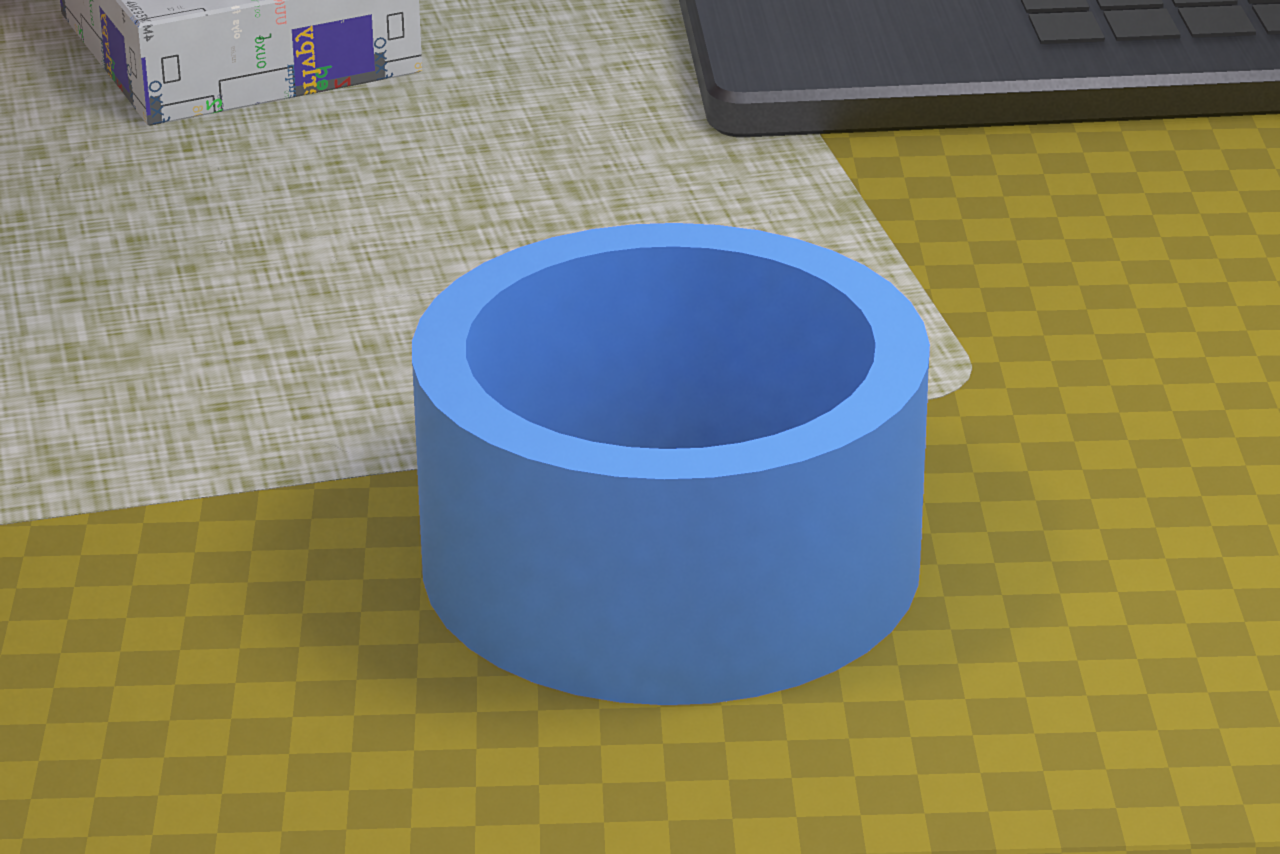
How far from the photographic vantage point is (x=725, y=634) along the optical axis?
0.579 m

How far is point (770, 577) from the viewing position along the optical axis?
57.6cm

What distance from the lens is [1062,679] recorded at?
0.592 m

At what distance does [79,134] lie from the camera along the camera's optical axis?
2.592 feet

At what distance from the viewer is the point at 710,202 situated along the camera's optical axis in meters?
0.756

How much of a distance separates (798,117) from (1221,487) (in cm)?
17.7

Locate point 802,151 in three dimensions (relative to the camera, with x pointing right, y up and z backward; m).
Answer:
(0.039, 0.066, -0.779)

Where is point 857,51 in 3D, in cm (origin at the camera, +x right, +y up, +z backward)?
(5.3, 9.2, -79.9)

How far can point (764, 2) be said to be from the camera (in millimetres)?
825

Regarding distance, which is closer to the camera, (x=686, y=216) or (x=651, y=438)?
(x=651, y=438)

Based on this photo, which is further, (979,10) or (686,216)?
(979,10)

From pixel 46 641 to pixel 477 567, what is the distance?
84 mm

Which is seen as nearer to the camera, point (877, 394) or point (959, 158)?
point (877, 394)

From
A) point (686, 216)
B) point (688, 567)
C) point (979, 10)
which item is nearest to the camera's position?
point (688, 567)

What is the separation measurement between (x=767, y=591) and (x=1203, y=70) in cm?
26.6

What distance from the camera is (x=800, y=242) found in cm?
63.6

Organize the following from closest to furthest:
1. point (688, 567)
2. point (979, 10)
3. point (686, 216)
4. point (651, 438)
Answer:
point (688, 567), point (651, 438), point (686, 216), point (979, 10)

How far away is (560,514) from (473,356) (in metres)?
0.055

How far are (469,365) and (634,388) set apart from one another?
5.2 cm

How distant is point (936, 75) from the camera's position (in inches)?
30.98

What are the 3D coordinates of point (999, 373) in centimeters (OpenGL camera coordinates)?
(7.6, 1.1, -68.8)

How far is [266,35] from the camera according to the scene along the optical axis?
2.607ft

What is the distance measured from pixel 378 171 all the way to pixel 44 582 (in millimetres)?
182
